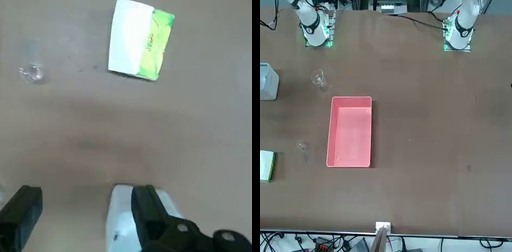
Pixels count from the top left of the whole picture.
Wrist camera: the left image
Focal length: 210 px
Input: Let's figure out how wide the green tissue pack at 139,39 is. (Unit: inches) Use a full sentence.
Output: The real width of the green tissue pack at 139,39 is roughly 4.5 in.
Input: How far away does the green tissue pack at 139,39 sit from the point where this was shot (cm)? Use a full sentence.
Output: In camera coordinates, the green tissue pack at 139,39 has a depth of 39.6 cm.
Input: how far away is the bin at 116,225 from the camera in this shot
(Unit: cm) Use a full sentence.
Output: From where the picture was taken, the bin at 116,225 is about 43.8 cm away.
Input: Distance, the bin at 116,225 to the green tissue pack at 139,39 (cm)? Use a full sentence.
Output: Measured point to point, the bin at 116,225 and the green tissue pack at 139,39 are 37.7 cm apart.
